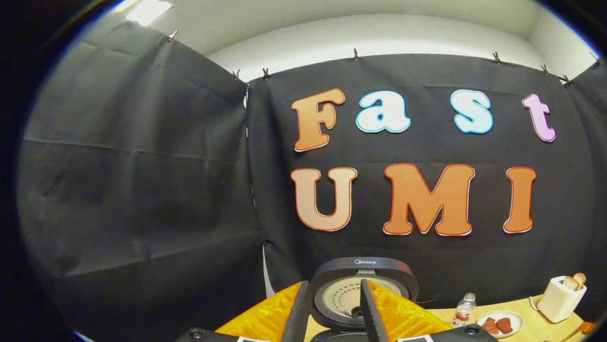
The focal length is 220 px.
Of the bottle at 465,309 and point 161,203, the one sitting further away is point 161,203.
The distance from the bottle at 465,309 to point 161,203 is 111 cm.
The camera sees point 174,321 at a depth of 49 cm.
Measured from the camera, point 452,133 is 70 cm away.
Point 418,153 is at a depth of 76 cm.
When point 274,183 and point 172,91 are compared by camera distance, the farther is point 274,183.
